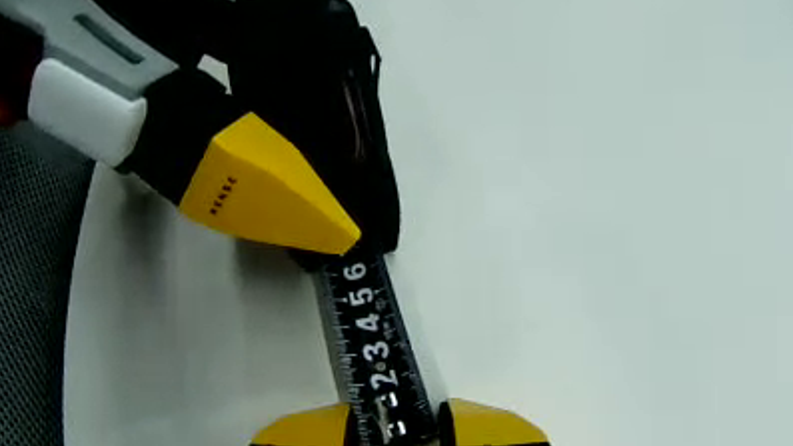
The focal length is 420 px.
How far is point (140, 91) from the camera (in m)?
0.08
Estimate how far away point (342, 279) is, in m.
0.14
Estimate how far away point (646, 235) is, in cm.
15.6
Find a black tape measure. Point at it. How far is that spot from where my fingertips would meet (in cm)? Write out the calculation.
Where the fingertips would meet: pixel (414, 397), depth ~ 12.5 cm
Black tape measure: pixel (376, 365), depth ~ 11.8 cm
Ahead = object depth - fingertip depth = 11.8 - 12.5 = -0.7 cm
Right of the fingertips ~ -1.1 cm
Down from the fingertips ~ -1.5 cm
Total distance = sqrt(ahead**2 + right**2 + down**2) = sqrt((-0.7)**2 + (-1.1)**2 + (-1.5)**2) = 2.0 cm
